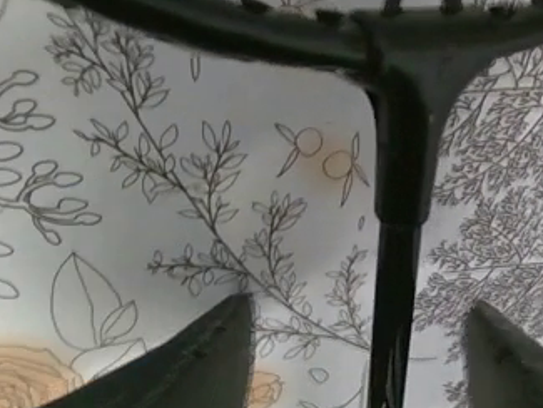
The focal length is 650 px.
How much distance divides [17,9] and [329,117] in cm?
5.8

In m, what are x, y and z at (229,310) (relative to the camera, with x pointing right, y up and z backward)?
(-0.008, -0.021, -0.133)

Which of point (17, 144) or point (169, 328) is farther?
point (169, 328)

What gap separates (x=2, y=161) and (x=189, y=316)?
5.2 centimetres

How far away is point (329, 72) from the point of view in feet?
0.402

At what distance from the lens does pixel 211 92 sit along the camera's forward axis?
12.4 cm

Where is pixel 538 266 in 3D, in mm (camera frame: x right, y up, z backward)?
(74, -17, -172)

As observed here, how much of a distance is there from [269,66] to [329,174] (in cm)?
2.8

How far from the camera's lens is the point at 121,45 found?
0.116 metres

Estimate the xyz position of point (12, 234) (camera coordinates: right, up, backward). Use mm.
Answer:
(-48, -6, -130)

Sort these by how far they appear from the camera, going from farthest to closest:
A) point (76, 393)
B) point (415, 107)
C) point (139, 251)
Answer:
point (139, 251) → point (415, 107) → point (76, 393)

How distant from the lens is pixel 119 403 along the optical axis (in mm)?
86

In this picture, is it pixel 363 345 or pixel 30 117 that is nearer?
pixel 30 117

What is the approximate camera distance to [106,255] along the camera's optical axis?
0.448 feet

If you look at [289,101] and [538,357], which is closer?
[538,357]

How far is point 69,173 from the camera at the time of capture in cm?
12.5

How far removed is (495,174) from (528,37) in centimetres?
3.6

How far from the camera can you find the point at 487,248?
163 millimetres

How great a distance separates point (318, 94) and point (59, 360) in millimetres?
81

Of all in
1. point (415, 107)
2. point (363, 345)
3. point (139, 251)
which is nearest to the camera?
point (415, 107)

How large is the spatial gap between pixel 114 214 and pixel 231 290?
0.032 m

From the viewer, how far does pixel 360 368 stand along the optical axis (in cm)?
17.5

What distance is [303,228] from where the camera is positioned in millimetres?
145
